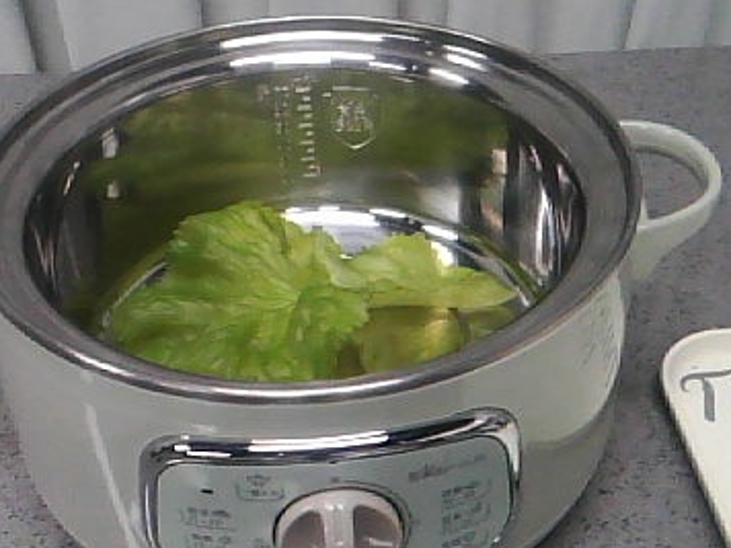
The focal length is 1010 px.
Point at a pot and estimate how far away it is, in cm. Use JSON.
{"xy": [214, 489], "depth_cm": 29.7}
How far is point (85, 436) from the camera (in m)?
0.312
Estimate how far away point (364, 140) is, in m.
0.453
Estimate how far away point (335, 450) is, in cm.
29.0
